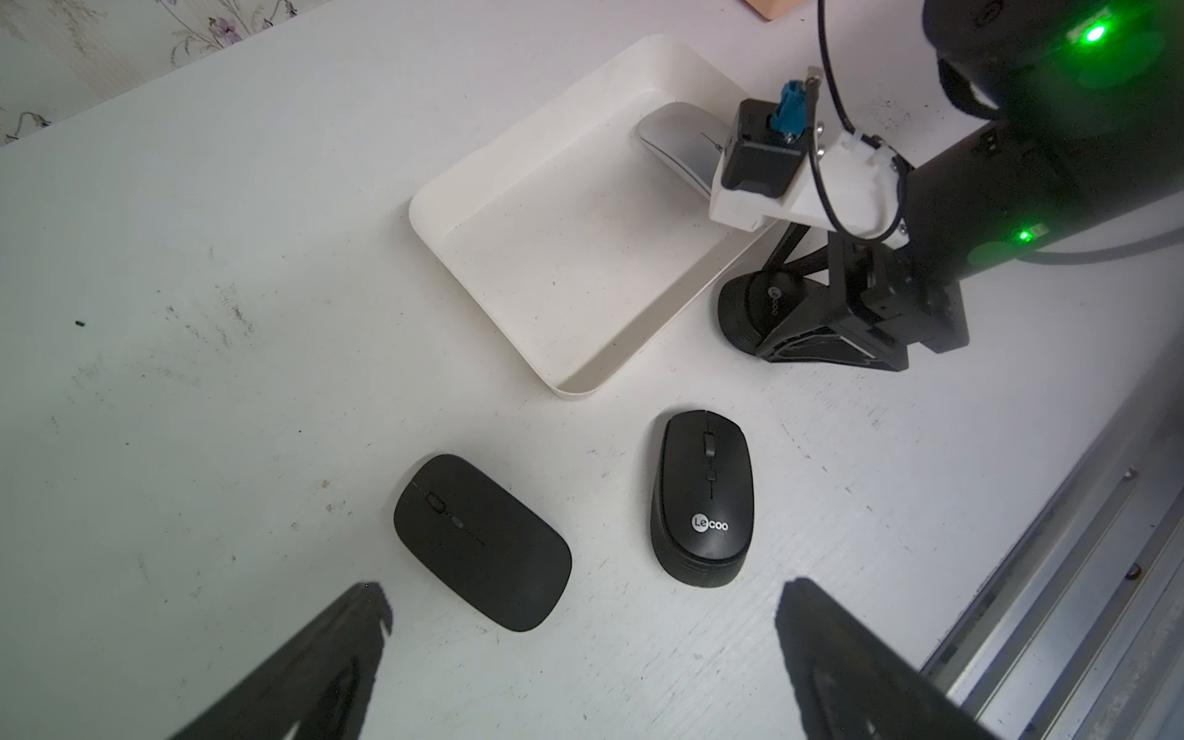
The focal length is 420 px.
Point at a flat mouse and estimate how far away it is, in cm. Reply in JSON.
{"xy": [480, 541], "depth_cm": 24.1}
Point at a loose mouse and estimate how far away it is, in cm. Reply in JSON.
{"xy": [702, 500], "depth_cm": 24.3}
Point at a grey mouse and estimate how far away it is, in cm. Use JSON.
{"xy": [682, 143], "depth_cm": 35.9}
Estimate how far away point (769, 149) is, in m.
0.205
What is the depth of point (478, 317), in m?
0.306
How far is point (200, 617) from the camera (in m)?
0.242
